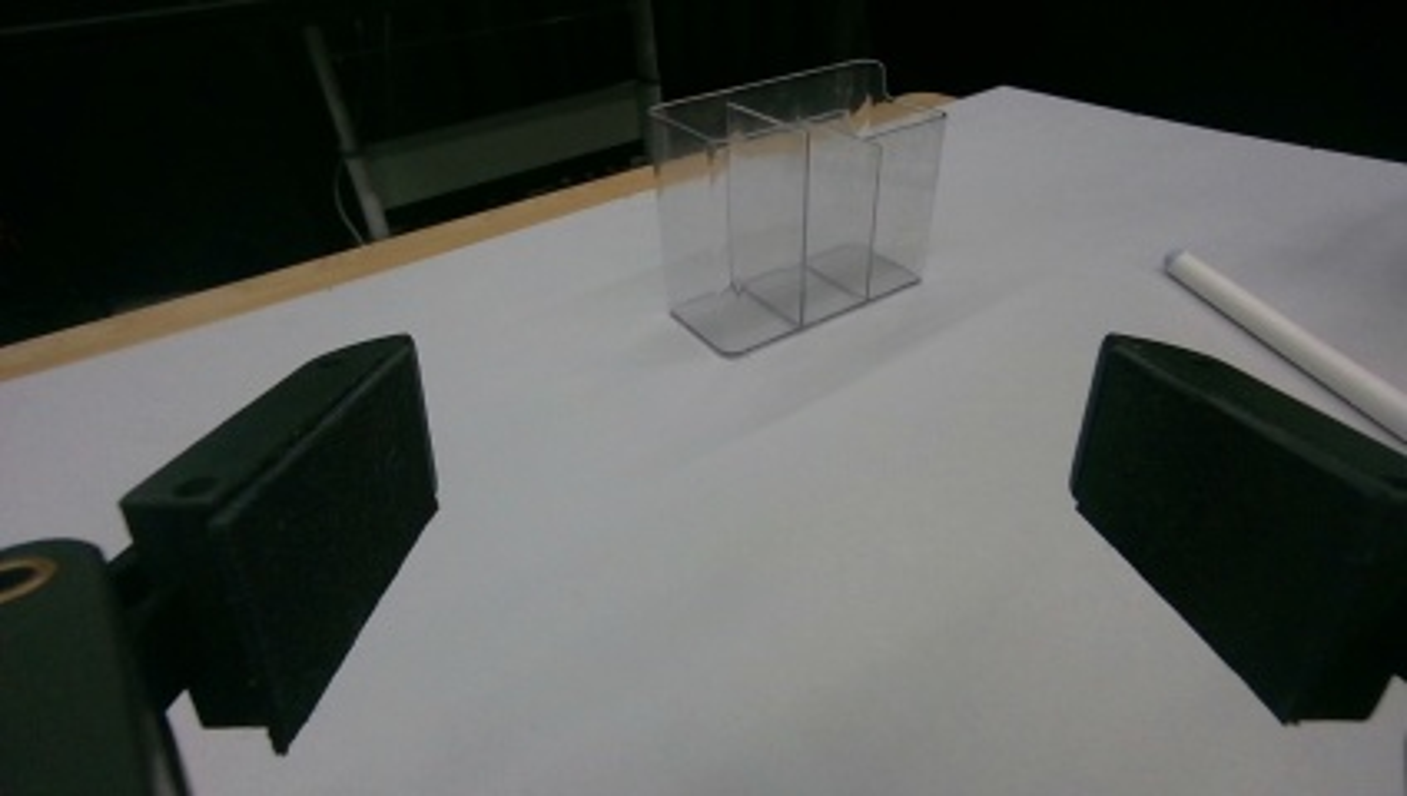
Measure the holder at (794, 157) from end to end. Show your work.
True size ≈ 13.6 cm
Edge pixels: (660, 238), (936, 176)
Size in the image = √((936 - 660)² + (238 - 176)²) = 283 px
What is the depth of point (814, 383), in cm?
32.2
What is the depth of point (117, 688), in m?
0.047
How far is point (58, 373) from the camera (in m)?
0.370
